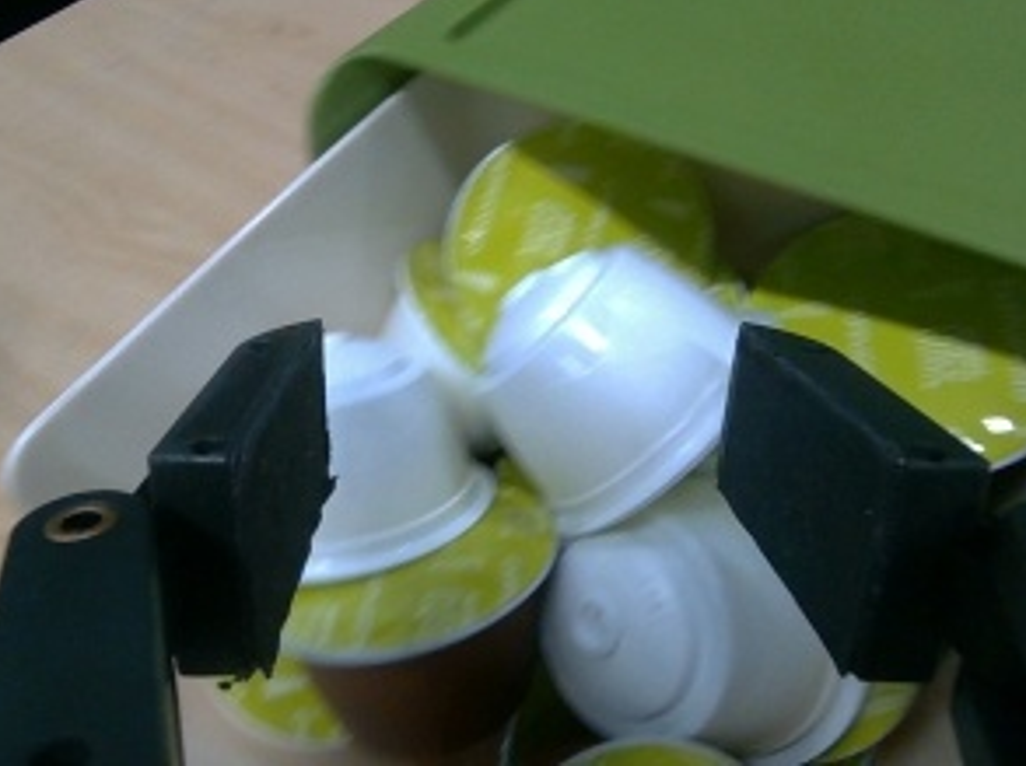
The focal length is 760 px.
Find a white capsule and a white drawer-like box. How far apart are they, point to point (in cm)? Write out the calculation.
White capsule: pixel (611, 369), depth: about 11.6 cm
White drawer-like box: pixel (218, 288), depth: about 13.5 cm
Gap across the image: about 6.7 cm
Depth gap = 13.5 - 11.6 = 1.9 cm
Total distance = sqrt(gap across the image^2 + depth gap^2) = sqrt(6.7^2 + 1.9^2) = 7.0 cm
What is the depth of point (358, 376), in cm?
13.3
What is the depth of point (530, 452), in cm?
12.7
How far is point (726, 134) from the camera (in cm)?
12.1
